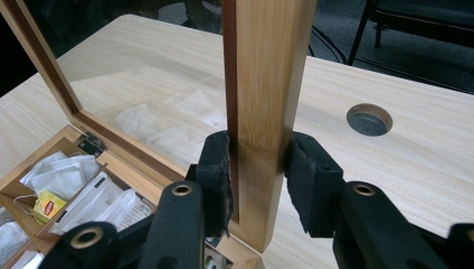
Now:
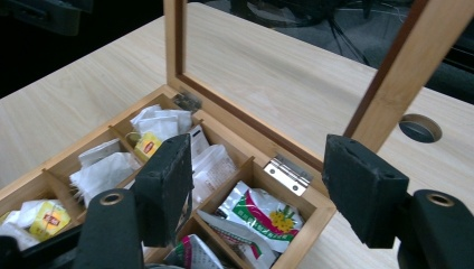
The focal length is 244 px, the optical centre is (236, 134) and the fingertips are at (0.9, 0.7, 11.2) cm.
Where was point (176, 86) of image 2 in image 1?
[78, 126]
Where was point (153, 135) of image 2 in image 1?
[51, 192]
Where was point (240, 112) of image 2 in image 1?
[140, 151]
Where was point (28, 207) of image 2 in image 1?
out of view
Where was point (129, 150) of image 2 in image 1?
[19, 219]
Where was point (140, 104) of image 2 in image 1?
[36, 156]
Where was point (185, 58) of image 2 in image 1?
[74, 95]
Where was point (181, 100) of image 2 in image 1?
[86, 141]
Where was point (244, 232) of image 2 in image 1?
out of view
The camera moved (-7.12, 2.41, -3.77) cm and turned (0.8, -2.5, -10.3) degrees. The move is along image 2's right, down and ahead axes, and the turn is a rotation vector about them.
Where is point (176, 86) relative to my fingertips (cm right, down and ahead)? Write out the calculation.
Same point in image 1: (78, 126)
Lens distortion: small
Corrected for the turn = (78, 126) rotated by (-0.8, 2.5, 10.3) degrees = (96, 103)
Parallax in x = 96 - 176 = -80 px
Pixels from centre = 96 - 236 = -140 px
Depth = (focal length × move right - pixels from centre × move ahead) / parallax = (244 × (-7.12) - (-140) × (-3.77)) / (-80) = (-1737.28 - 527.8) / (-80) = -2265.08 / (-80) = 28.3 cm
Right of the camera = (x - centre x) × depth / focal length = (176 - 236) × 28.3 / 244 = -7.0 cm
Down from the camera = (y - centre y) × depth / focal length = (86 - 134) × 28.3 / 244 = -5.6 cm
From the fingertips = (right, down, depth) - fingertips = (-7.0, -5.6, 28.3) - (0.9, 0.7, 11.2) = (-7.9, -6.3, 17.1) cm
Is that point where the fingertips would close? no
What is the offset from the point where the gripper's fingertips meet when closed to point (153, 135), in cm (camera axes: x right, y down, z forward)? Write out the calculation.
Same point in image 1: (51, 192)
Lens distortion: small
Corrected for the turn = (51, 192) rotated by (-0.8, 2.5, 10.3) degrees = (59, 162)
Parallax in x = 59 - 153 = -94 px
Pixels from centre = 59 - 236 = -177 px
Depth = (focal length × move right - pixels from centre × move ahead) / parallax = (244 × (-7.12) - (-177) × (-3.77)) / (-94) = (-1737.28 - 667.29) / (-94) = -2404.57 / (-94) = 25.6 cm
Right of the camera = (x - centre x) × depth / focal length = (153 - 236) × 25.6 / 244 = -8.7 cm
Down from the camera = (y - centre y) × depth / focal length = (135 - 134) × 25.6 / 244 = 0.1 cm
From the fingertips = (right, down, depth) - fingertips = (-8.7, 0.1, 25.6) - (0.9, 0.7, 11.2) = (-9.6, -0.6, 14.4) cm
Is that point where the fingertips would close? no
